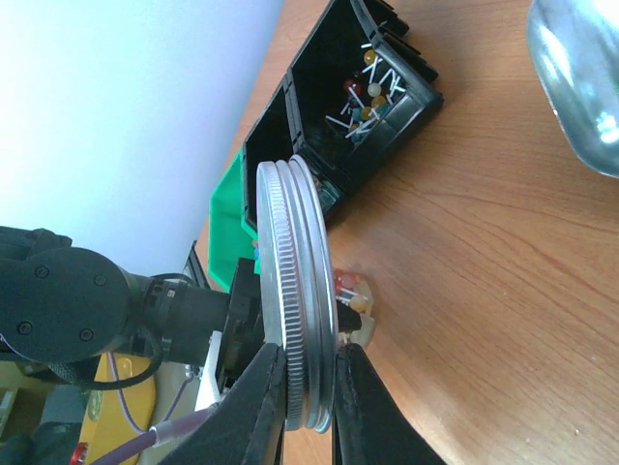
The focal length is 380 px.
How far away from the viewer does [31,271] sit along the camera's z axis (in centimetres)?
18.3

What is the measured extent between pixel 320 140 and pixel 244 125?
0.478 metres

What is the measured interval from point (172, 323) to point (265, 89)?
613mm

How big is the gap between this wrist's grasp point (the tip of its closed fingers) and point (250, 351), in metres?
0.170

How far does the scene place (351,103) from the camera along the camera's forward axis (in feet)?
1.398

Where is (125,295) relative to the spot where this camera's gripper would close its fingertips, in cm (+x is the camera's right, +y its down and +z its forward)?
(-9.8, 0.0, 10.2)

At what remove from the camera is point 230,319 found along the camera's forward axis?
24.3 cm

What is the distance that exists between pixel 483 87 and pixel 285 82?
0.226m

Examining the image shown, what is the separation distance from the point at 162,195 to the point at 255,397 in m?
0.891

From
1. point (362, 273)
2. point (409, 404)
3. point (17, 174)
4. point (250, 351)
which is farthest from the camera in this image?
point (17, 174)

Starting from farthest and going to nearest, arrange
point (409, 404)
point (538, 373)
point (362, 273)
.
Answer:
point (362, 273)
point (409, 404)
point (538, 373)

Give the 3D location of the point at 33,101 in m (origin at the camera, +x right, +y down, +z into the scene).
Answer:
(-0.536, -0.253, 0.726)

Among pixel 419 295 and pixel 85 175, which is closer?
pixel 419 295

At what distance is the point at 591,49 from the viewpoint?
17.2cm

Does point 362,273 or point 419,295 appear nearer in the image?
point 419,295

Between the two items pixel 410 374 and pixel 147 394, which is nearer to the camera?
pixel 410 374

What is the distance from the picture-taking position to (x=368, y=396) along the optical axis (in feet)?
0.219

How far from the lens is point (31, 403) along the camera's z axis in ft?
10.846

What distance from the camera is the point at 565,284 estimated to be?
0.695 ft

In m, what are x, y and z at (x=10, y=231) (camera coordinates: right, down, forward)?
(-0.205, -0.001, 0.256)

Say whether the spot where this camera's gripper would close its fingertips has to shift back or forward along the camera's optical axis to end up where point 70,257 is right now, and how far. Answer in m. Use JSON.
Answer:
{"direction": "forward", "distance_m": 0.095}

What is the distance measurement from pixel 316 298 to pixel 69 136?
2.849 ft

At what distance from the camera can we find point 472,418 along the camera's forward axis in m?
0.239

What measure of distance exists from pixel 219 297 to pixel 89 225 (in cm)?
71.1

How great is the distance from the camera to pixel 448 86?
327 mm

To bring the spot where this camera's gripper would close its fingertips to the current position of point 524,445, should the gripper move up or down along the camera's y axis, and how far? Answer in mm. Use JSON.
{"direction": "down", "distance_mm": 86}

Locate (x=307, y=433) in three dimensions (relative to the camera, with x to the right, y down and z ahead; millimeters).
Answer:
(-3, 201, 376)
